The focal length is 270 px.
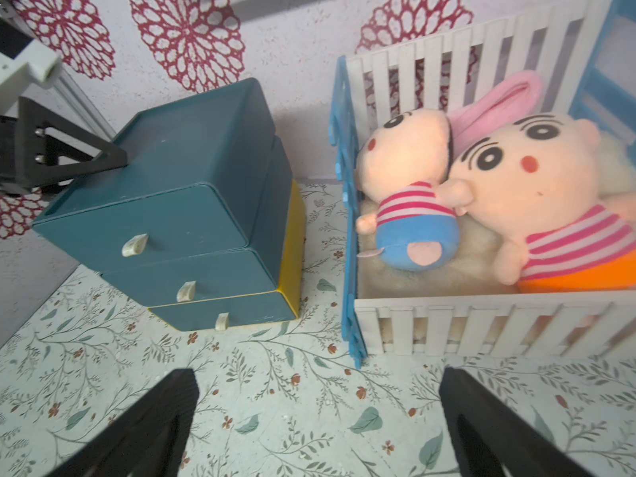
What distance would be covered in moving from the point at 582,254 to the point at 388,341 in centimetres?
17.9

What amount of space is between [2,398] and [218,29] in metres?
0.643

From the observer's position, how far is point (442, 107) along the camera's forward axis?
397 mm

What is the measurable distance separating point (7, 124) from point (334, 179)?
0.437m

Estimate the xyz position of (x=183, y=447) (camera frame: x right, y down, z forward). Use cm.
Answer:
(-4.7, 6.7, 9.3)

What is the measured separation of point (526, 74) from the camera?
0.300m

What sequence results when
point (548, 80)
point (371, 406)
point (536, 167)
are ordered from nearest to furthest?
1. point (536, 167)
2. point (371, 406)
3. point (548, 80)

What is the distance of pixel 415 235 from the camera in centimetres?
26.0

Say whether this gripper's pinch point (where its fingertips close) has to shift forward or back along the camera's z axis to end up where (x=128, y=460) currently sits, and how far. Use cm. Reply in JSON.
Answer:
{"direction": "back", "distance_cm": 2.8}

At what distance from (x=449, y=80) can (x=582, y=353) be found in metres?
0.312

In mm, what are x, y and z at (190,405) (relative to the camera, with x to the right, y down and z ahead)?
(-47, 57, 98)

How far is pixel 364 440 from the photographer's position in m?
0.268

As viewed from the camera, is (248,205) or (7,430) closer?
(248,205)

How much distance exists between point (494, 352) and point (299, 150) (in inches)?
17.97

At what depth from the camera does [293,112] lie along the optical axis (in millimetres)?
503

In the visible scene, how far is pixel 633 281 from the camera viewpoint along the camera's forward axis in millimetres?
205

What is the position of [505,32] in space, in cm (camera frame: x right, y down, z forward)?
(21.4, -21.9, 30.1)

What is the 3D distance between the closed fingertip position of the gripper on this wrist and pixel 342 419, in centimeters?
22.8

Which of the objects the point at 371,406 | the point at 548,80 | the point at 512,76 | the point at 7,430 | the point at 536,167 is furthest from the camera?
the point at 7,430

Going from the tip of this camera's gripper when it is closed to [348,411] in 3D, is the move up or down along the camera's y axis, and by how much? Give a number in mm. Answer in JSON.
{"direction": "down", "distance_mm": 122}

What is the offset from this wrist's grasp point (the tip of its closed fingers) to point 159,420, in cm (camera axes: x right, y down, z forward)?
(-4.7, 0.1, -1.6)

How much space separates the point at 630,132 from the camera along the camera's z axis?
0.899ft

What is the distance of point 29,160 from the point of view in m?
0.223

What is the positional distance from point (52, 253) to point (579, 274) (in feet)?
3.049

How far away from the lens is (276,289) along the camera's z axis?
302 mm

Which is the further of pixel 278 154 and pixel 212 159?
pixel 278 154
